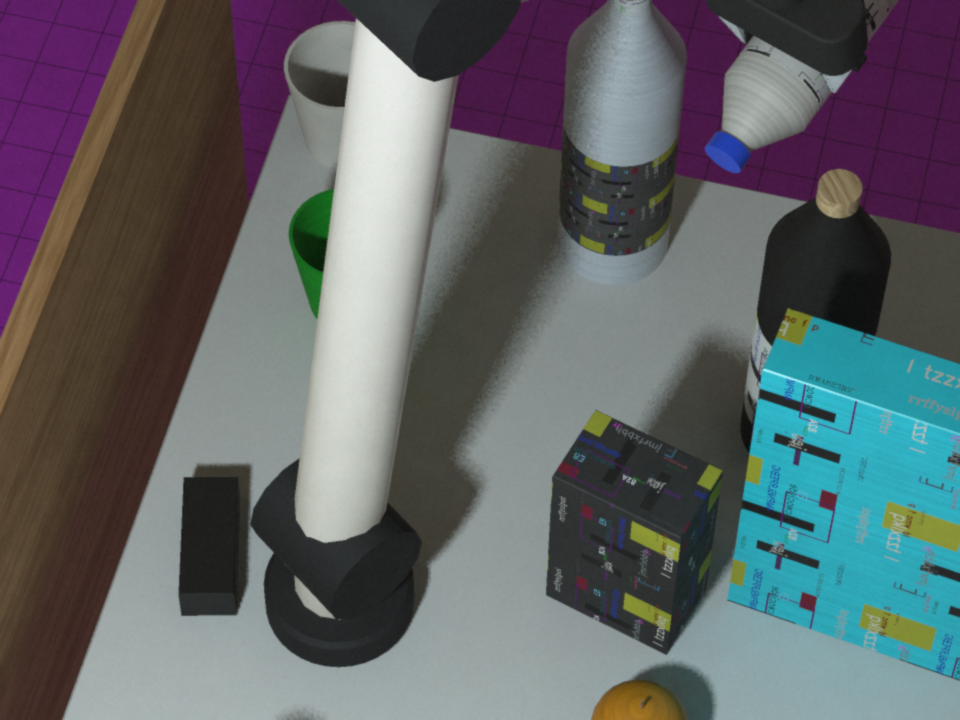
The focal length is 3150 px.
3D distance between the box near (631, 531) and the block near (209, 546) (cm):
33
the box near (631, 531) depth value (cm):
218
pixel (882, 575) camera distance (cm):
221
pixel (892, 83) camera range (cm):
360
